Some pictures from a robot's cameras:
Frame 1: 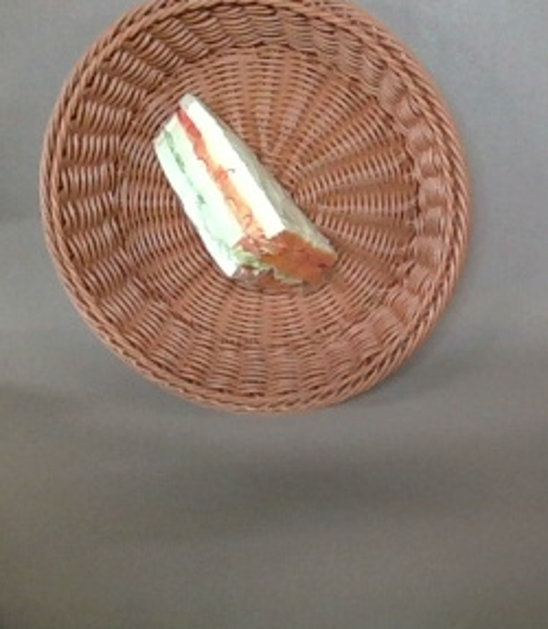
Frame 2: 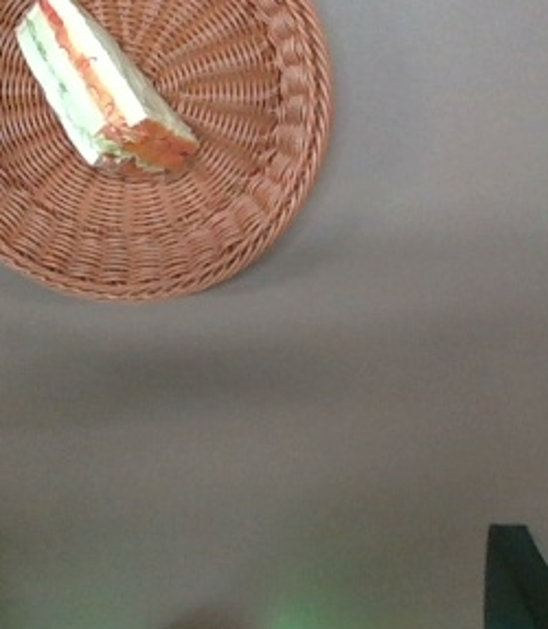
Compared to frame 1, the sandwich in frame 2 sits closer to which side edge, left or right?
left
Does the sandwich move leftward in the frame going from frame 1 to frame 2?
yes
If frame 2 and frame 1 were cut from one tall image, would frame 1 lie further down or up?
up
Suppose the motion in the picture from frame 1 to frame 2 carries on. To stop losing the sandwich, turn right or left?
left
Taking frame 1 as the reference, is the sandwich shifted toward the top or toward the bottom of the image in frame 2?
toward the top
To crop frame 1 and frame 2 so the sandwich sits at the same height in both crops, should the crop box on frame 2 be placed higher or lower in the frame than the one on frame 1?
higher
